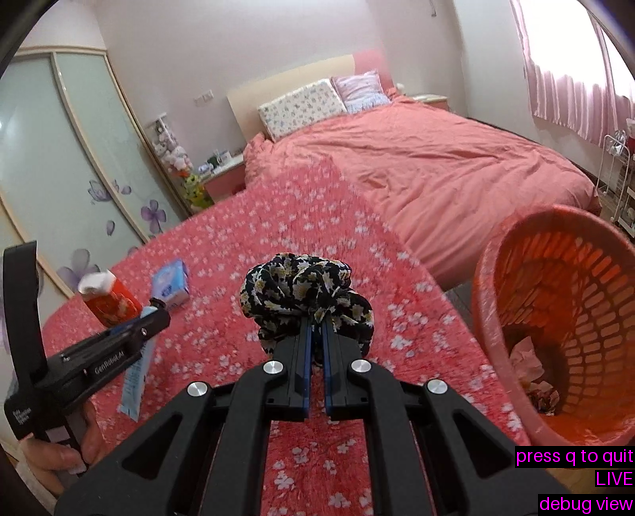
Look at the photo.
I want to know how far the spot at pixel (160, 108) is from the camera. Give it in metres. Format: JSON {"answer_m": 1.53}
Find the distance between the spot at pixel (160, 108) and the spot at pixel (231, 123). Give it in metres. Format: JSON {"answer_m": 0.72}
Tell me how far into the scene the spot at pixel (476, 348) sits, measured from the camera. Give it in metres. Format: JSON {"answer_m": 0.13}
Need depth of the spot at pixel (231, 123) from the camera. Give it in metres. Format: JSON {"answer_m": 1.82}
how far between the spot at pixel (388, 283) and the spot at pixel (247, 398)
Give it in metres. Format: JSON {"answer_m": 0.15}
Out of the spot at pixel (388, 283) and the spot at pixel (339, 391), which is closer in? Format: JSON {"answer": "spot at pixel (339, 391)"}
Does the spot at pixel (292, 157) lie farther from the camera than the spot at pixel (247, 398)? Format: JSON {"answer": true}
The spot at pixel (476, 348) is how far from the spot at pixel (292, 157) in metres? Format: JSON {"answer_m": 1.35}
